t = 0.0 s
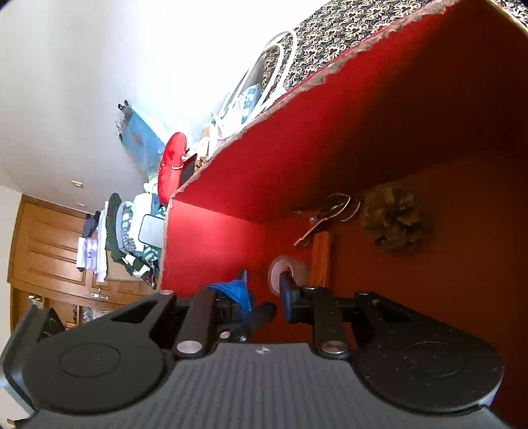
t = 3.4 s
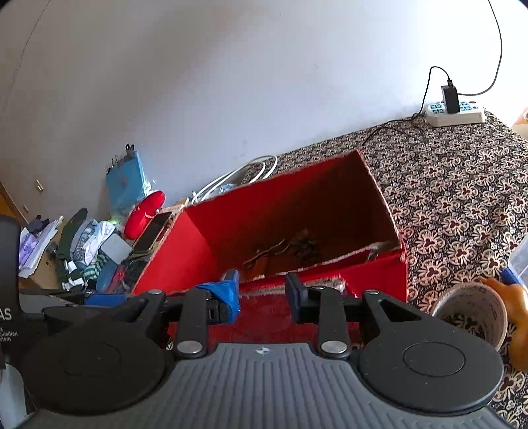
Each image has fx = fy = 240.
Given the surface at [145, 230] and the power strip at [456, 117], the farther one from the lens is the surface at [145, 230].
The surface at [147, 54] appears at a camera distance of 597 millimetres.
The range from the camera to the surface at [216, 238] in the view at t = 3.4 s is 411 millimetres.
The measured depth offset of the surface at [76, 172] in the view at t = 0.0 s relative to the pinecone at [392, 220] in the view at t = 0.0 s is 946 millimetres.
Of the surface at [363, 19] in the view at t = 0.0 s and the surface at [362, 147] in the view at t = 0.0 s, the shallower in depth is the surface at [362, 147] in the view at t = 0.0 s.
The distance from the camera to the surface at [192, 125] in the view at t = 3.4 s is 728 millimetres.
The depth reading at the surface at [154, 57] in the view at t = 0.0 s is 474 millimetres.
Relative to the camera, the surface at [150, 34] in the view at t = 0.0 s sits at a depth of 408 millimetres.
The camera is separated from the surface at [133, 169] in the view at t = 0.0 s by 1027 millimetres.
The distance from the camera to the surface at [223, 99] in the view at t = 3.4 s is 661 millimetres.
